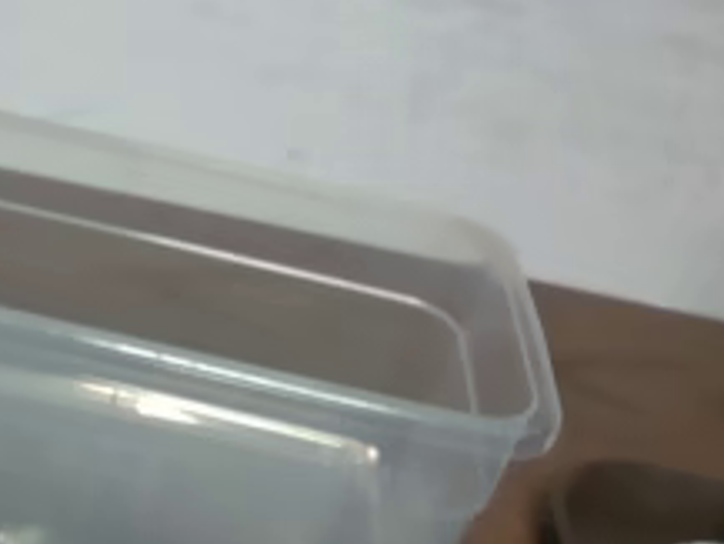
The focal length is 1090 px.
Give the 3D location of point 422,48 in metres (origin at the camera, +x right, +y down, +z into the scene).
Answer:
(0.027, -0.114, 0.591)

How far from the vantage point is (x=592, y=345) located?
593 millimetres

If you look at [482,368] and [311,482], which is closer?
[311,482]

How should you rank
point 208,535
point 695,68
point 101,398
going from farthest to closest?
1. point 695,68
2. point 208,535
3. point 101,398

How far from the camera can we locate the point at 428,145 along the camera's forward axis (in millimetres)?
613

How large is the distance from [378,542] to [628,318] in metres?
0.36

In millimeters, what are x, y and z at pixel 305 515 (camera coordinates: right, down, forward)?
(-16, 69, 305)

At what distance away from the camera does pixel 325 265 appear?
388 millimetres

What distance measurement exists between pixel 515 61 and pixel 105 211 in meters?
0.28

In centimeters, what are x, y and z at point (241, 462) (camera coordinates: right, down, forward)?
(-3.3, 5.2, 29.5)

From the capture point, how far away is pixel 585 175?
62.7 cm

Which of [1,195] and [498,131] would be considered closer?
[1,195]

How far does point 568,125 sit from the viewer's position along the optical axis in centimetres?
61.4

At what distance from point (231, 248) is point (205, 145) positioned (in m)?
0.23

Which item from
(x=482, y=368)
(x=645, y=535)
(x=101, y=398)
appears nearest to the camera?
(x=101, y=398)

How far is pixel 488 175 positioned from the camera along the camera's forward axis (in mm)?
624

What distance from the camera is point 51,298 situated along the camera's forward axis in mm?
397

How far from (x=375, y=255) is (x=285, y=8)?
0.24 meters

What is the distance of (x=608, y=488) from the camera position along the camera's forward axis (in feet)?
1.50

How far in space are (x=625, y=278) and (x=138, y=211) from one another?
35.4cm

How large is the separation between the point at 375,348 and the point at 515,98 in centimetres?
24.8

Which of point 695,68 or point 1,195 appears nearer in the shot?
point 1,195

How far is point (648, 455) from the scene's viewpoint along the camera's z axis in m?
0.51
